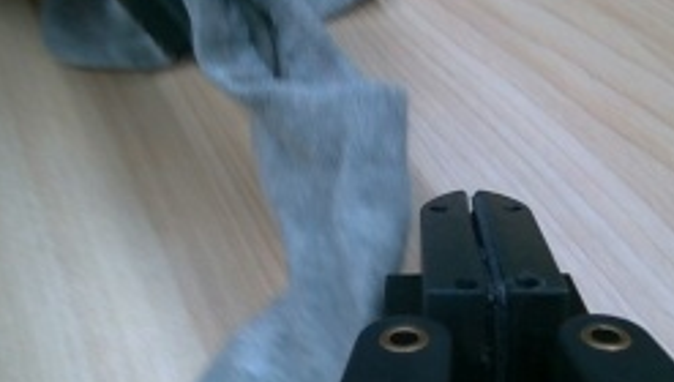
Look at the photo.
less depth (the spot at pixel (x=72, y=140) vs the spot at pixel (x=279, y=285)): The spot at pixel (x=279, y=285)
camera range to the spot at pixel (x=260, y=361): 151 mm
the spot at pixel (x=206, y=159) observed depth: 198 mm
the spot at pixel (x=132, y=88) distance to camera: 220 mm
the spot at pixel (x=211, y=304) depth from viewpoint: 169 mm
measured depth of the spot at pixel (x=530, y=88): 199 mm
